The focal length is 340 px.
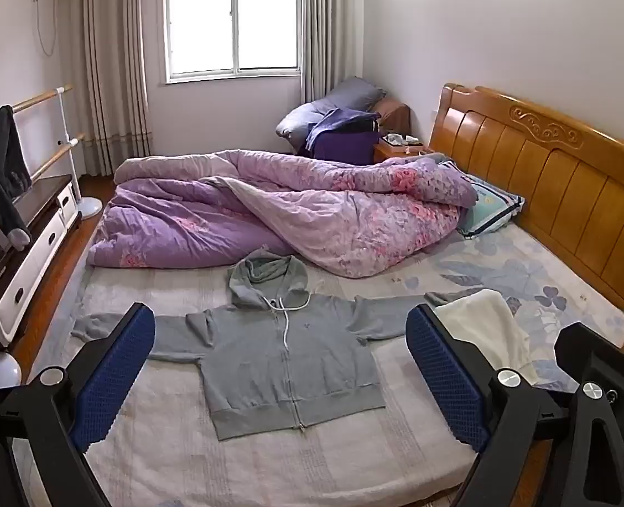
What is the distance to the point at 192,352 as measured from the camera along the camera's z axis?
0.841 metres

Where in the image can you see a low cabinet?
(31, 245)

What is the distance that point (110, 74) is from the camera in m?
2.356

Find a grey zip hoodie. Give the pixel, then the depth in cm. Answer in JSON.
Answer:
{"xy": [285, 355], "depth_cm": 87.3}

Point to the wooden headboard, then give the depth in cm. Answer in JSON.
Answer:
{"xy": [567, 178], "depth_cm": 115.4}

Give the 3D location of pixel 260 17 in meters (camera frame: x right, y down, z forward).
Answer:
(-0.455, -2.248, 2.681)

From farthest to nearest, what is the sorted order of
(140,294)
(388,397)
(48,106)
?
1. (48,106)
2. (140,294)
3. (388,397)

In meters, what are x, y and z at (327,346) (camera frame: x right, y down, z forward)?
(0.044, 0.254, 0.905)

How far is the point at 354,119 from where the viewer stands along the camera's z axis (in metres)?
2.386

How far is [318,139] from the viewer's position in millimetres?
2363

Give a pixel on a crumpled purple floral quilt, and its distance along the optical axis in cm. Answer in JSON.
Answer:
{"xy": [280, 212], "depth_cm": 121.3}

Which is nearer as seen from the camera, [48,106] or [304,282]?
[304,282]

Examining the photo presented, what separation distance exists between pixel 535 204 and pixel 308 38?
2.522 m

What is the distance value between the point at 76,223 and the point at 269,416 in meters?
2.246

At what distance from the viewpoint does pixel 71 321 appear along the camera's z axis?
0.833 m

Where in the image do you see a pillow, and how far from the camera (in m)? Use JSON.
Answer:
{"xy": [489, 201], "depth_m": 1.469}

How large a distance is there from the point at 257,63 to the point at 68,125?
1.938m

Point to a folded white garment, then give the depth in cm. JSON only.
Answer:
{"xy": [489, 333], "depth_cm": 77.0}

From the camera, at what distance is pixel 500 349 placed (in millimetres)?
741

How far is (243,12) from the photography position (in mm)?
2608

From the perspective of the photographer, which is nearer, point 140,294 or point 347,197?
point 140,294

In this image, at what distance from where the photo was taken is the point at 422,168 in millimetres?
1302

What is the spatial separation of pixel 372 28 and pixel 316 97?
913mm
